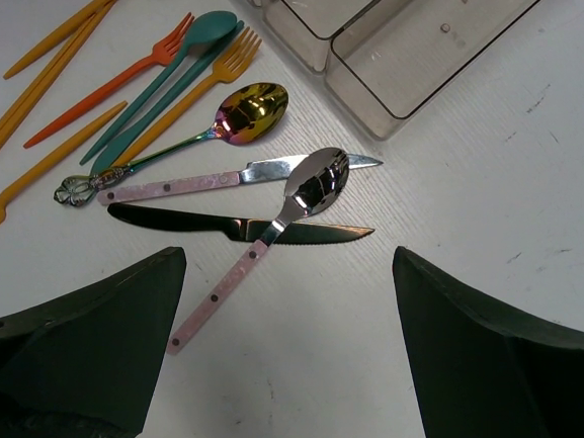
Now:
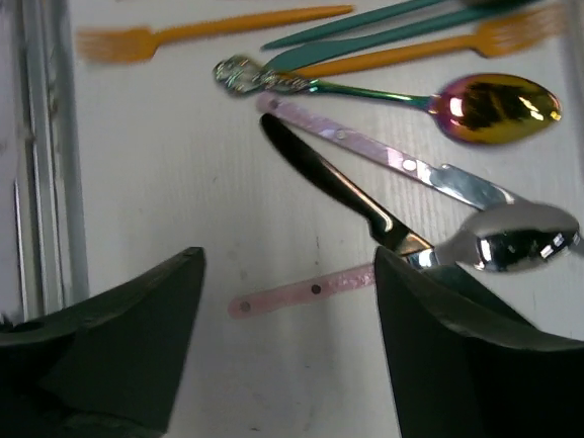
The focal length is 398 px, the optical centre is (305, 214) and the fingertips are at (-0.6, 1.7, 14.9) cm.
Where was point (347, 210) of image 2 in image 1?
[204, 233]
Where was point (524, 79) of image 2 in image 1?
[258, 83]
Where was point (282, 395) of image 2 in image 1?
[241, 385]
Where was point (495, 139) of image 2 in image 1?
[265, 129]
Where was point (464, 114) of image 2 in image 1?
[234, 127]
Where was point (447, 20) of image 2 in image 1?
[192, 73]
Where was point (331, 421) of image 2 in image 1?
[286, 378]
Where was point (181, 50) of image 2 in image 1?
[24, 198]
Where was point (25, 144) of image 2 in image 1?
out of view
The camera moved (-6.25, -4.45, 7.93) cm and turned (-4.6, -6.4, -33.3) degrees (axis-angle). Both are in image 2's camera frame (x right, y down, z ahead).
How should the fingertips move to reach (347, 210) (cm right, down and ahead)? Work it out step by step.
Same point in image 1: (204, 233)
Lens distortion: small
With the camera's turn undone = (204, 233) rotated by (4.6, 6.4, 33.3) degrees = (262, 158)
Shift in x = 262 - 347 = -85 px
Pixels from centre = 262 - 305 = -43 px
Depth = (focal length · move right - pixels from centre · move ahead) / shift = (398 · (-6.25) - (-43) · 7.93) / (-85) = (-2487.5 - (-340.99)) / (-85) = -2146.51 / (-85) = 25.3 cm
Right of the camera = (x - centre x) · depth / focal length = (347 - 305) · 25.3 / 398 = 2.7 cm
Down from the camera = (y - centre y) · depth / focal length = (210 - 214) · 25.3 / 398 = -0.3 cm
Offset = (right, down, depth) - fingertips = (2.7, -0.3, 25.3) - (-0.6, 1.7, 14.9) = (3.3, -2.0, 10.4) cm
Between the fingers? no
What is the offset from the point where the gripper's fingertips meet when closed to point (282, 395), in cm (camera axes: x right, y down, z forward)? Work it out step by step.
Same point in image 1: (241, 385)
Lens distortion: small
With the camera's turn undone = (241, 385) rotated by (4.6, 6.4, 33.3) degrees = (214, 299)
Shift in y = 299 - 395 = -96 px
Pixels from centre = 299 - 214 = 85 px
Depth = (focal length · move down - pixels from centre · move ahead) / shift = (398 · (-4.45) - 85 · 7.93) / (-96) = (-1771.1 - 674.05) / (-96) = -2445.15 / (-96) = 25.5 cm
Right of the camera = (x - centre x) · depth / focal length = (282 - 305) · 25.5 / 398 = -1.5 cm
Down from the camera = (y - centre y) · depth / focal length = (395 - 214) · 25.5 / 398 = 11.6 cm
Offset = (right, down, depth) - fingertips = (-1.5, 11.6, 25.5) - (-0.6, 1.7, 14.9) = (-0.9, 9.9, 10.6) cm
Between the fingers? no
